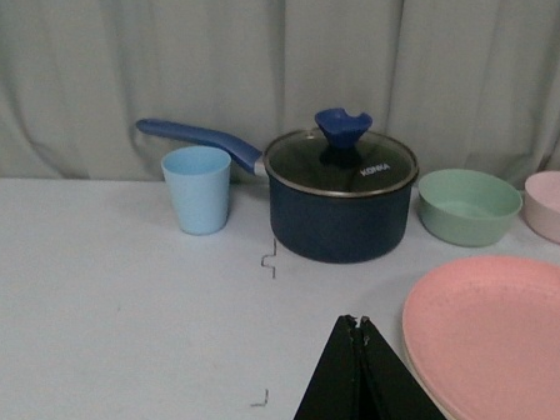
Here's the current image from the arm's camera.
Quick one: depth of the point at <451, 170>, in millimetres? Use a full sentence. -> Along the camera's viewing axis, the point at <451, 170> is 621 millimetres out.
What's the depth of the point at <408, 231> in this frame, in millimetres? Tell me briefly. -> The scene depth at the point at <408, 231> is 583 millimetres.
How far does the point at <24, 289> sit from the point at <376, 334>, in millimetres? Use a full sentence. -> Taking depth into account, the point at <376, 334> and the point at <24, 289> are 495 millimetres apart.
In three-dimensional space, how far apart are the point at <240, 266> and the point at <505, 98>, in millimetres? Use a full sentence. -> In the real scene, the point at <240, 266> and the point at <505, 98> are separated by 375 millimetres, point to point.
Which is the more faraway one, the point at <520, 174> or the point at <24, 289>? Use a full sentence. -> In this photo, of the point at <520, 174> and the point at <24, 289>, the more distant one is the point at <520, 174>.
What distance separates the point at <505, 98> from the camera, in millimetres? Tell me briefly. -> The depth of the point at <505, 98> is 592 millimetres.
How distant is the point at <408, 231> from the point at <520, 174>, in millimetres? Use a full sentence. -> The distance of the point at <520, 174> from the point at <408, 231> is about 191 millimetres.
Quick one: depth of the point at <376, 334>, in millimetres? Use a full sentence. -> From the lens, the point at <376, 334> is about 92 millimetres away.
